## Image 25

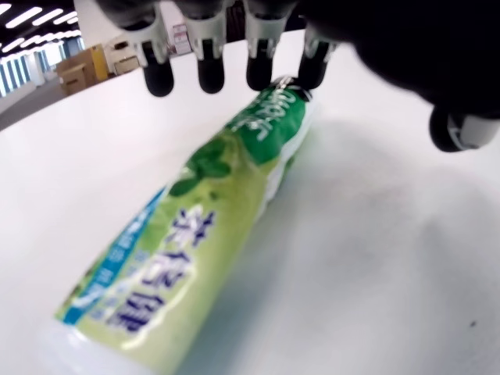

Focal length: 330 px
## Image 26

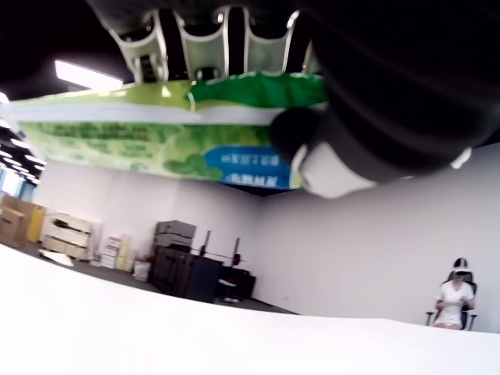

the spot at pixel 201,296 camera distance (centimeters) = 362.7
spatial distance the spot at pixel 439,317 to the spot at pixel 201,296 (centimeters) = 260.5
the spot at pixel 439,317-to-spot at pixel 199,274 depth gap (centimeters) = 137.3
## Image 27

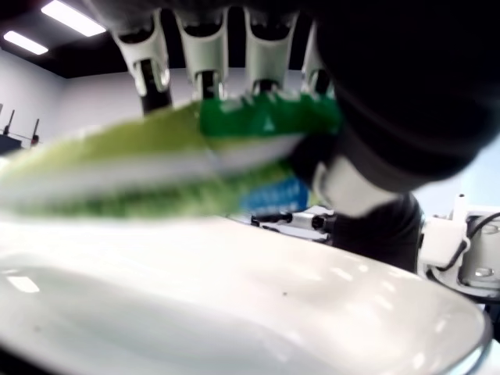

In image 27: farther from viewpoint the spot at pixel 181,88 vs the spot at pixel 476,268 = spot at pixel 181,88
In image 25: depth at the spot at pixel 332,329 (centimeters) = 8.9
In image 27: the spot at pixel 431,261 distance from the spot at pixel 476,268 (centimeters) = 3.9
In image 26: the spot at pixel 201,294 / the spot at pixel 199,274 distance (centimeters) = 26.2
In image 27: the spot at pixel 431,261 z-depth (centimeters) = 16.2
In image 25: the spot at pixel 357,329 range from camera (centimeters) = 8.7
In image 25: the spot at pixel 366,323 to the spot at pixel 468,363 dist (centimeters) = 3.9
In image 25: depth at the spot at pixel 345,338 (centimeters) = 8.6
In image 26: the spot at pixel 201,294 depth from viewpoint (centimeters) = 362.7
